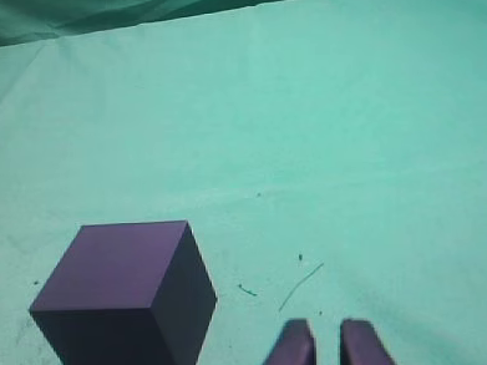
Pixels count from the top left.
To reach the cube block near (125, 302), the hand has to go left.
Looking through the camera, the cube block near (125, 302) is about 24.6 cm away.
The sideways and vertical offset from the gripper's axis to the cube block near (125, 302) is 7.7 cm left and 7.1 cm down.
